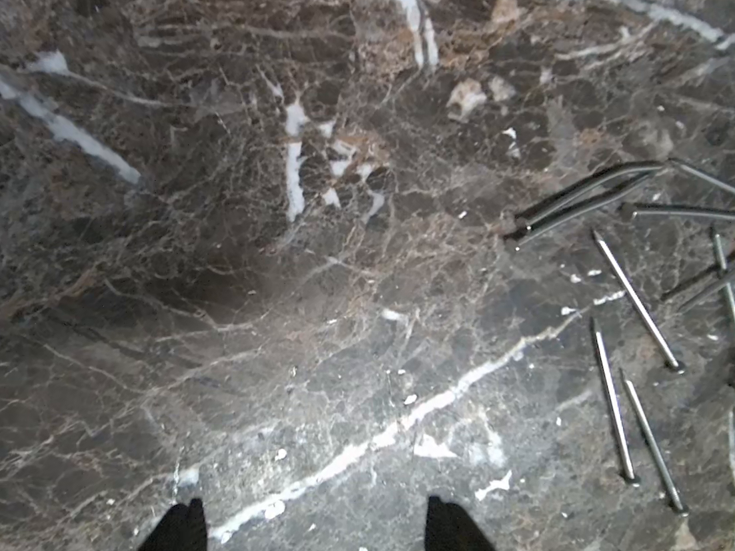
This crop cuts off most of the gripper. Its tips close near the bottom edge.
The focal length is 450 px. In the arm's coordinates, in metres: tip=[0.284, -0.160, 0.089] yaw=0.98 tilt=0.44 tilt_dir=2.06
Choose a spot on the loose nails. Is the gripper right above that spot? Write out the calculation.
Loose nails: at (635, 300)
Going straight down, the gripper lands at: (274, 396)
Gap right in the image ≈ 0.154 m
Gap up in the image ≈ 0.030 m
Image right, in the arm's axes = (cos(yaw), sin(yaw)) = (cos(0.98), sin(0.98)) = (0.557, 0.830)
Image up, in the arm's axes = (-sin(yaw), cos(yaw)) = (-0.830, 0.557)
Move = gap right * image right + gap up * image up = 0.154 * (0.557, 0.830) + 0.030 * (-0.830, 0.557) = (0.061, 0.145) m
New position = tip + move = (0.284, -0.160) + (0.061, 0.145) = (0.345, -0.015) m
Length of the move = sqrt(0.061^2 + 0.145^2) = 0.157 m
Lined up (within 0.02 m)? 0.157 >= 0.02, so no
